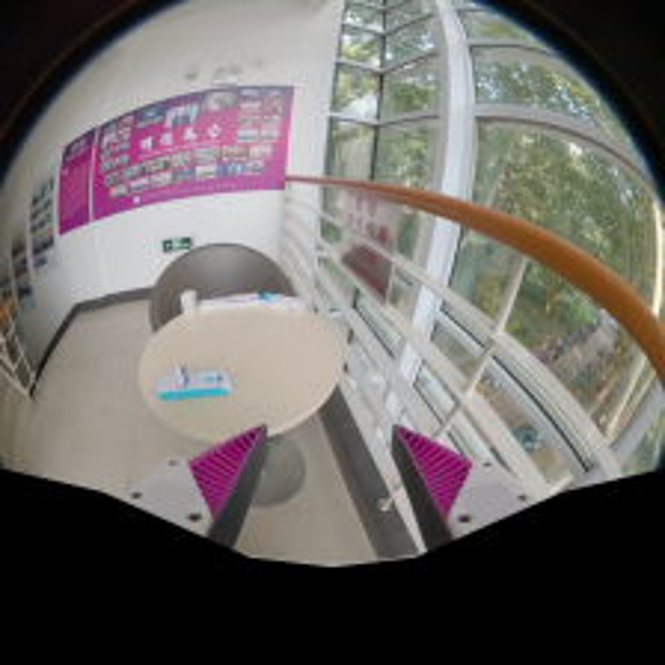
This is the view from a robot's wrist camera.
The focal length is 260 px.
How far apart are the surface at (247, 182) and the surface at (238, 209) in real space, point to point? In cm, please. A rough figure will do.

29 cm

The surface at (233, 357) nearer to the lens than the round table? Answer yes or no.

No

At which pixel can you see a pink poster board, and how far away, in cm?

(173, 149), 162 cm

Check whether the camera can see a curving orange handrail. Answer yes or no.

Yes

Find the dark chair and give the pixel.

(218, 289)

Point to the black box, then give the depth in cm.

Not in the image

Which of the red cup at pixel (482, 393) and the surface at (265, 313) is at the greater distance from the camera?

Not visible

